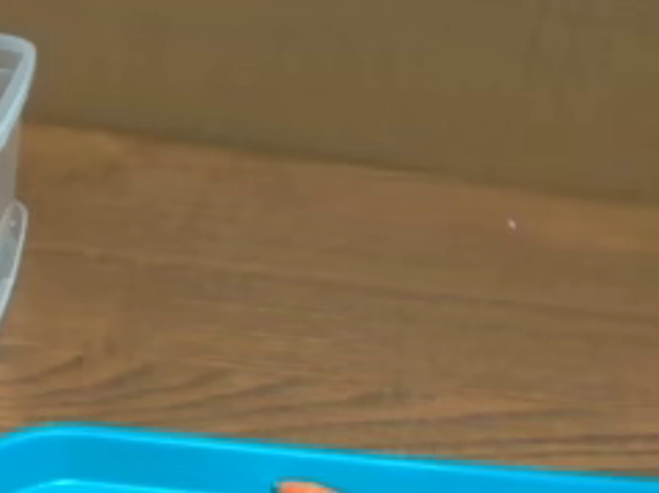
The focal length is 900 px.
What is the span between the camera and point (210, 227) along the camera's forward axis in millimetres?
514

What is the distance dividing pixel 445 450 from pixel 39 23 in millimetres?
379

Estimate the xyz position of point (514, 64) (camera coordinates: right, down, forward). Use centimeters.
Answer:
(12.0, -12.0, 60.5)

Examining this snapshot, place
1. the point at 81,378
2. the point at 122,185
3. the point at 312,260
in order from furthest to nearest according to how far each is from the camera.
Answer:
1. the point at 122,185
2. the point at 312,260
3. the point at 81,378

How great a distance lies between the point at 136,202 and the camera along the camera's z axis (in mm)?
524

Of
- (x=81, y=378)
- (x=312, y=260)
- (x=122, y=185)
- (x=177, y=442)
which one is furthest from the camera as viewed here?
(x=122, y=185)

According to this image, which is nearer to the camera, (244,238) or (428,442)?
(428,442)

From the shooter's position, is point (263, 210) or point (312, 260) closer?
point (312, 260)

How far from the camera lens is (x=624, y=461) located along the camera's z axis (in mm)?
395

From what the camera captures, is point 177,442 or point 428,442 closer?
point 177,442

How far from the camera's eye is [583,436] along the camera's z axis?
0.41m

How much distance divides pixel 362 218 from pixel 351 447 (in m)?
0.21

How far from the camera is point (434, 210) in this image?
1.923 feet

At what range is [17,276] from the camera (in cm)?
43.2

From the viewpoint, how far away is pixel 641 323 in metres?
0.51

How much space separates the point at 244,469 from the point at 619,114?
1.360ft

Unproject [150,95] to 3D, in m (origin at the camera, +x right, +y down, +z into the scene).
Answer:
(-0.121, -0.101, 0.598)

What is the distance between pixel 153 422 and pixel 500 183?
1.195ft

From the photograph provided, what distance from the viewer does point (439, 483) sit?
342 mm

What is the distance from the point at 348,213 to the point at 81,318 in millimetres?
203

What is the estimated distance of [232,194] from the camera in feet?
1.82

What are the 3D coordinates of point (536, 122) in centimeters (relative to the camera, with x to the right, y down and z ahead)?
(14.0, -8.4, 62.7)

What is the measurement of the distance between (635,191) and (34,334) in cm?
44.6
